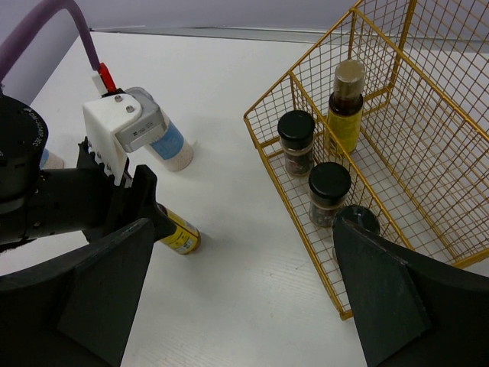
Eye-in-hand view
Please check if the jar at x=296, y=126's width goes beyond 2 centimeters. yes
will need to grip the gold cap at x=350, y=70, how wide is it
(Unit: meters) Best guess: 0.027 meters.
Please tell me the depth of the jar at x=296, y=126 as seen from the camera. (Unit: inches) About 12.9 inches from the camera.
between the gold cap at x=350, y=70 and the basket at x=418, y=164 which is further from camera The farther one is the basket.
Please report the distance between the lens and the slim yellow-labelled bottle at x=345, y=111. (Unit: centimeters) 32.2 centimeters.
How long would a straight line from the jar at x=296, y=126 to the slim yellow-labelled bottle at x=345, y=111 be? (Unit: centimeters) 5.5 centimeters or so.
